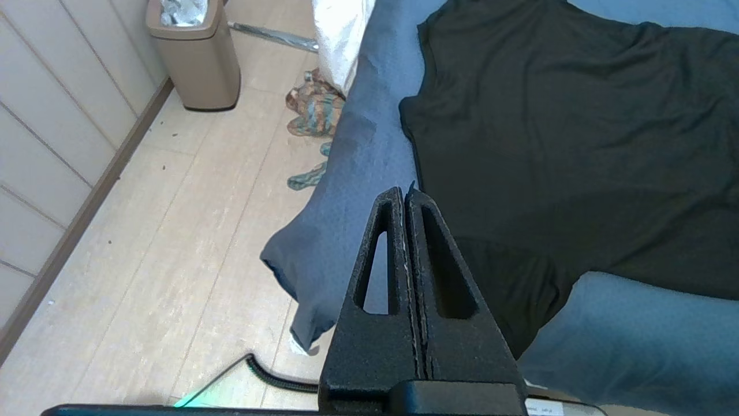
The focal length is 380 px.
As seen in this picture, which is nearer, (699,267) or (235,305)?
(699,267)

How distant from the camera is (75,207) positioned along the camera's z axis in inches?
32.40

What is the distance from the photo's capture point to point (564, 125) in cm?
45.9

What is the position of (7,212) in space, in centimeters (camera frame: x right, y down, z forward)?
(-64.3, 0.0, 65.8)

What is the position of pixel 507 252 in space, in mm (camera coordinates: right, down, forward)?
(146, 43, 405)

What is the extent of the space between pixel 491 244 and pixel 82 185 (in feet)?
2.88

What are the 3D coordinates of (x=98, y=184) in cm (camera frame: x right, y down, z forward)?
(-63.7, -6.7, 87.0)

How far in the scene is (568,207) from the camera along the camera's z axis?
415 millimetres

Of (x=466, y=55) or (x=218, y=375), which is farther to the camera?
(x=218, y=375)

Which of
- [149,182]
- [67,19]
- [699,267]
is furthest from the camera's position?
[149,182]

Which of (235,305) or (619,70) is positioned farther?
(235,305)

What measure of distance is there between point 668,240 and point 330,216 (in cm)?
36.9

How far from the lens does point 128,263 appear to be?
0.88 m

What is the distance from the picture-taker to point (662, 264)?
398mm

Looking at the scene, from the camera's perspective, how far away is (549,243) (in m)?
0.41

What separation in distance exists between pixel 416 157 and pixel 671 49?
38.0 centimetres

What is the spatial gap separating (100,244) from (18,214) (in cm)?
21.3

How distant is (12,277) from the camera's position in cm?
71.7

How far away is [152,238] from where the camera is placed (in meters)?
0.90

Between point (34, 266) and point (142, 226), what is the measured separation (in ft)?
0.70

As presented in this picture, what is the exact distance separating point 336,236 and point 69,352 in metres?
0.73

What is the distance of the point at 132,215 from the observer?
92.0 cm

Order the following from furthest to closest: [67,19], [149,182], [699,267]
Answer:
[149,182] → [67,19] → [699,267]
